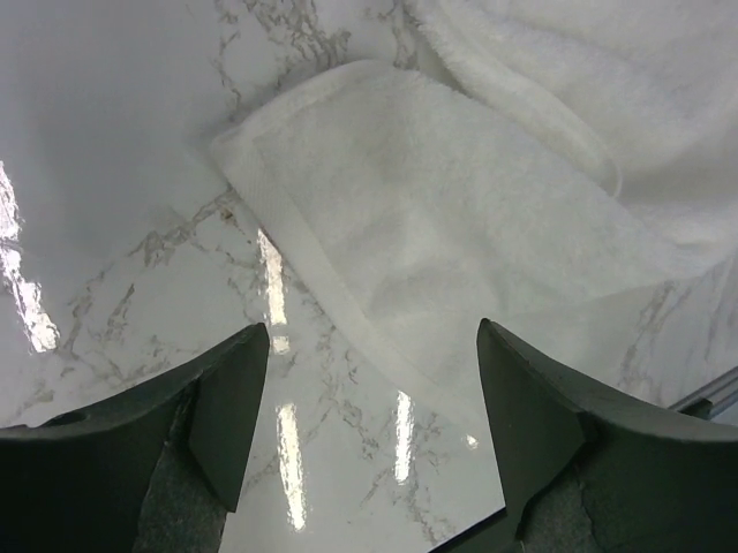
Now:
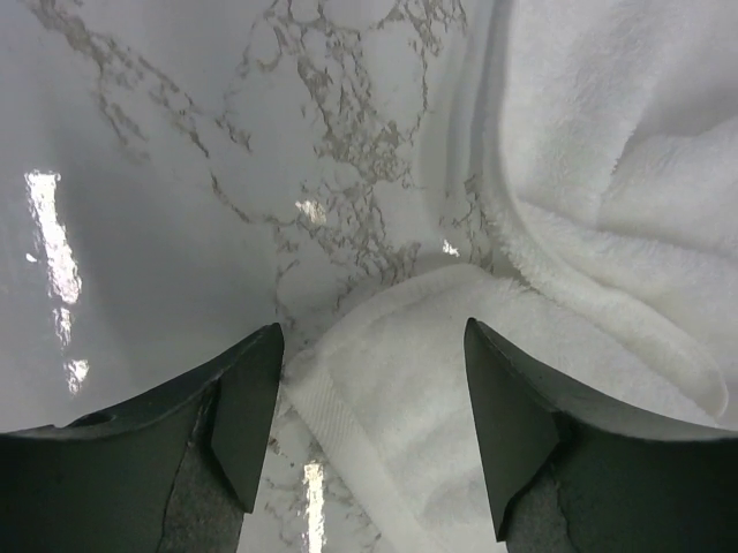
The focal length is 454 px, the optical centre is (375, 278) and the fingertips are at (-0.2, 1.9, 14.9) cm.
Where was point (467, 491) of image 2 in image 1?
[406, 284]
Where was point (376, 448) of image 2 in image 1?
[315, 234]
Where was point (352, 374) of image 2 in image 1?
[282, 158]
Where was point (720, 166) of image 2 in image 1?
out of view
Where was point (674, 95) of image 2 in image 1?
out of view
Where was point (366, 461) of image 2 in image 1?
[308, 246]
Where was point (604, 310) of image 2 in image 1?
[514, 96]
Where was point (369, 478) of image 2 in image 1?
[314, 265]
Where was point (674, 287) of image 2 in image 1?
[573, 76]
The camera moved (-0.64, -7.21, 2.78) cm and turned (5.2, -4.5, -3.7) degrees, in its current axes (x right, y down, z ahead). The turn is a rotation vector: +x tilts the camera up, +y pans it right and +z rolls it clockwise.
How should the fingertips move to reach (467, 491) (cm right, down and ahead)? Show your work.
Same point in image 1: (406, 284)
Lens distortion: small
Corrected for the turn = (406, 284) rotated by (-5.2, 4.5, 3.7) degrees = (441, 329)
Shift in y = 329 − 491 = -162 px
Pixels from centre = 329 − 278 = 51 px
Depth = (focal length × move down − pixels from centre × move ahead) / shift = (454 × (-7.21) − 51 × 2.78) / (-162) = (-3273.34 − 141.78) / (-162) = -3415.12 / (-162) = 21.1 cm
Right of the camera ≈ 4.3 cm
Down from the camera ≈ 10.0 cm
Offset = (right, down, depth) − fingertips = (4.3, 10.0, 21.1) − (-0.2, 1.9, 14.9) = (4.5, 8.1, 6.2) cm
Between the fingers? no
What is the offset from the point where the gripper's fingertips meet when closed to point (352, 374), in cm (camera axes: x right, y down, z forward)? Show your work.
Same point in image 1: (282, 158)
Lens distortion: small
Corrected for the turn = (282, 158) rotated by (-5.2, 4.5, 3.7) degrees = (326, 198)
Shift in y = 198 − 374 = -176 px
Pixels from centre = 198 − 278 = -80 px
Depth = (focal length × move down − pixels from centre × move ahead) / shift = (454 × (-7.21) − (-80) × 2.78) / (-176) = (-3273.34 − (-222.4)) / (-176) = -3050.94 / (-176) = 17.3 cm
Right of the camera = (x − centre x) × depth / focal length = (352 − 375) × 17.3 / 454 = -0.9 cm
Down from the camera = (y − centre y) × depth / focal length = (374 − 278) × 17.3 / 454 = 3.7 cm
Offset = (right, down, depth) − fingertips = (-0.9, 3.7, 17.3) − (-0.2, 1.9, 14.9) = (-0.7, 1.8, 2.4) cm
Between the fingers? no
